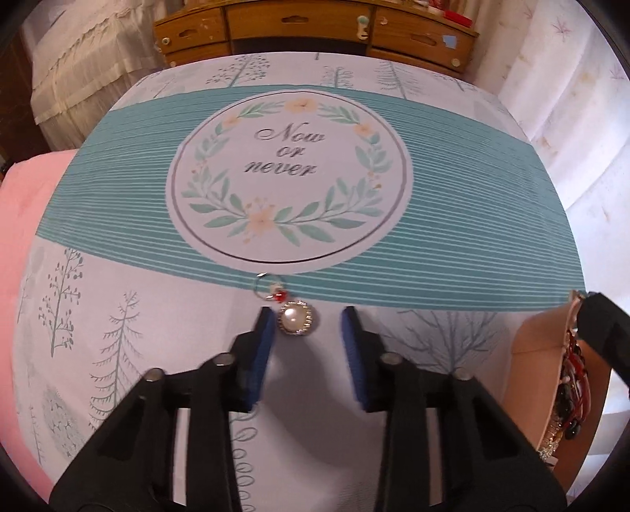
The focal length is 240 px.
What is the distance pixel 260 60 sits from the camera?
273mm

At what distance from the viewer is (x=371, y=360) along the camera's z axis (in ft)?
0.259

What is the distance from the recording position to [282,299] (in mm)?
129

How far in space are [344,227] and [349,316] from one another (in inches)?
2.54

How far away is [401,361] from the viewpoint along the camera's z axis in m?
0.074

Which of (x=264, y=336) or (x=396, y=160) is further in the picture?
(x=396, y=160)

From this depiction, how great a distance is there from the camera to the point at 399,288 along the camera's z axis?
0.136 metres

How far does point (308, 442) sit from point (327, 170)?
0.180 metres

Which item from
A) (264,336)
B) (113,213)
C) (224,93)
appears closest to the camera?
(264,336)

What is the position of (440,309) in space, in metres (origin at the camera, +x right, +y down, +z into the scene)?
(0.081, 0.038, 0.130)

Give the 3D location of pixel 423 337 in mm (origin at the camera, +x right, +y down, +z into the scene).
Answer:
(67, 53, 123)

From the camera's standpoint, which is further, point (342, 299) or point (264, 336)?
point (342, 299)

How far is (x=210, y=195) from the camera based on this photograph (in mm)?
166

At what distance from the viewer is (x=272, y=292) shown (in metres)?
0.135

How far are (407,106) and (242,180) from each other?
196 mm

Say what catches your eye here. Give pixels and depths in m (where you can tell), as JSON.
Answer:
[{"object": "pink box", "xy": [540, 355]}, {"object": "red bead", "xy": [281, 296], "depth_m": 0.129}, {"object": "pearl brooch", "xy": [296, 318], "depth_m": 0.128}, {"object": "tablecloth", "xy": [433, 236], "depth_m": 0.151}]

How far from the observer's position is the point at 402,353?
12.0 cm

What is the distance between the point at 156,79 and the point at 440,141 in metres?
0.447
